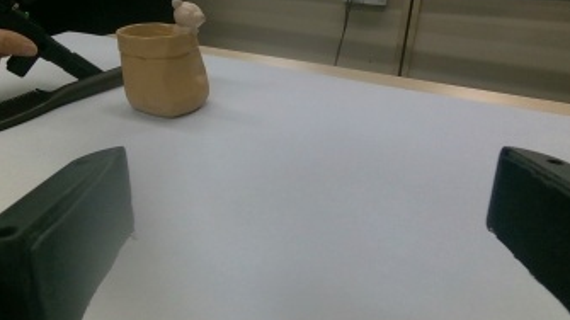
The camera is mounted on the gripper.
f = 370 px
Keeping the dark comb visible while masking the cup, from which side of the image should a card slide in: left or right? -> right
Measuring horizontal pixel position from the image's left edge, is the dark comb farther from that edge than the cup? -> no
